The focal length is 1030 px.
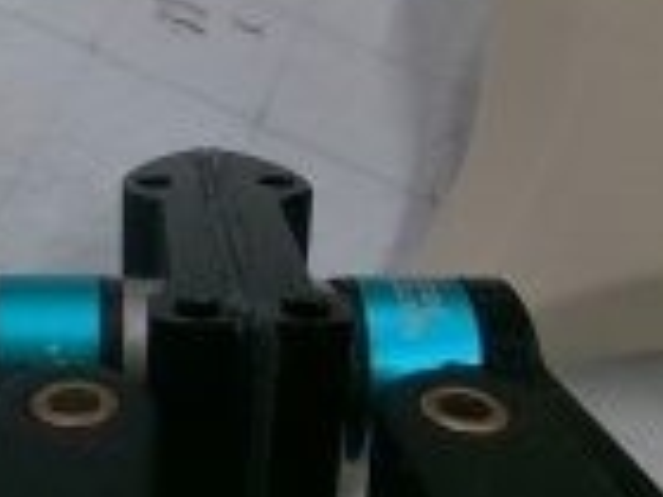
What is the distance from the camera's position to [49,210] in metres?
0.115

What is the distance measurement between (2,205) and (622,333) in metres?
0.071

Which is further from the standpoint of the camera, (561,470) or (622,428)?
(622,428)

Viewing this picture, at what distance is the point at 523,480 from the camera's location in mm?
67

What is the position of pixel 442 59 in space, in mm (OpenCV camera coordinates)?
(15, -26, 147)

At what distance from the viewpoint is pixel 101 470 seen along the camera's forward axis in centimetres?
6.2

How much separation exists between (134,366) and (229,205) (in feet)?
0.066

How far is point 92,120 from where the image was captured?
0.403 ft

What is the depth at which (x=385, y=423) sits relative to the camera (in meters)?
0.071

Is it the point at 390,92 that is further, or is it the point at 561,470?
the point at 390,92

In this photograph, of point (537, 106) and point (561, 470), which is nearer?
point (561, 470)

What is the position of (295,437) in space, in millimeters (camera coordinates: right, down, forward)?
(-3, 14, 76)

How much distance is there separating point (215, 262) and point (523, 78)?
0.061 m

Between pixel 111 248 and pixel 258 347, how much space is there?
0.045 metres

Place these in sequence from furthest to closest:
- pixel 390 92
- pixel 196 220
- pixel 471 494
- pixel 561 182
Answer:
pixel 390 92 → pixel 561 182 → pixel 196 220 → pixel 471 494

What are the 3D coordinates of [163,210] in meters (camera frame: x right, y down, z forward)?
(-0.015, -0.003, 0.089)

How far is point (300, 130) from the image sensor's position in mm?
133

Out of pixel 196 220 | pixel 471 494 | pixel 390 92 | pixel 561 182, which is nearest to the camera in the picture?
pixel 471 494

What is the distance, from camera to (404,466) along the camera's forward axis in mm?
68

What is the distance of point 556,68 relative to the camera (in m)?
0.126

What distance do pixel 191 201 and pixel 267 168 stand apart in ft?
0.039

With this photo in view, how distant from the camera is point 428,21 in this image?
0.149m

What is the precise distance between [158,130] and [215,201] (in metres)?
0.037
